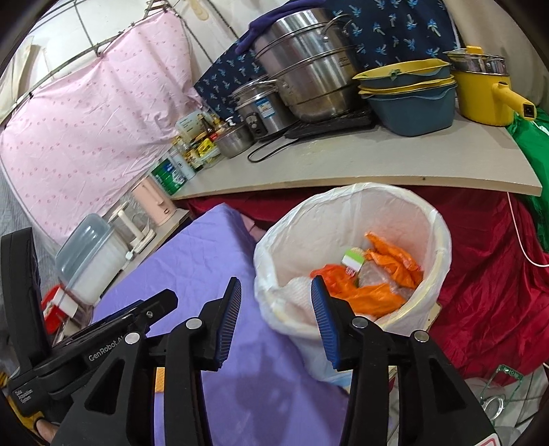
- which one is more distant the point at (298, 249) or the point at (212, 135)
- the point at (212, 135)
- Out of the point at (259, 128) and the point at (288, 238), which one is the farther away?
- the point at (259, 128)
- Is the point at (407, 316) more than 10 centimetres from where the picture was taken? (Y/N)
- Y
